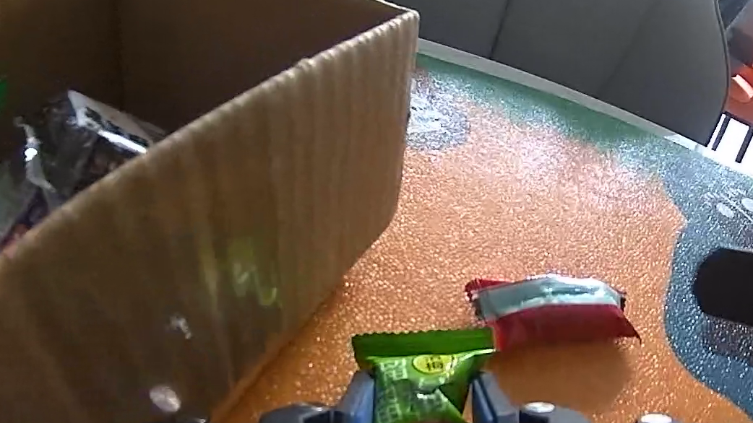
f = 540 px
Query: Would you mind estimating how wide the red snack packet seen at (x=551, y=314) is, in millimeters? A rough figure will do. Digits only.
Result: 26
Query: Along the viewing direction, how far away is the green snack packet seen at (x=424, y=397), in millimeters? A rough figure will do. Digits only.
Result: 128
